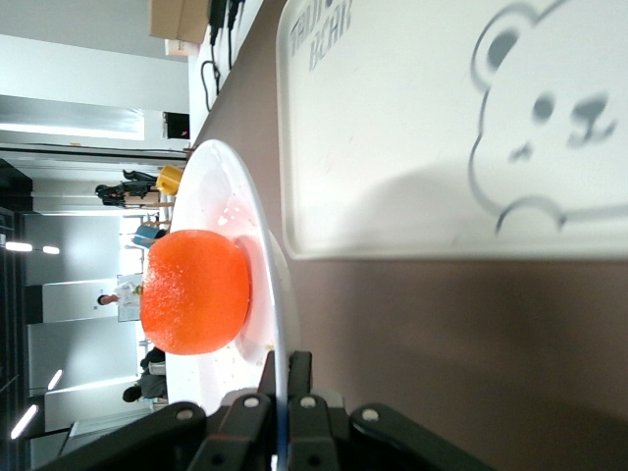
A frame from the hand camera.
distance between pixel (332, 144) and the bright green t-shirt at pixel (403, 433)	no bright green t-shirt in view
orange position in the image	(195, 291)
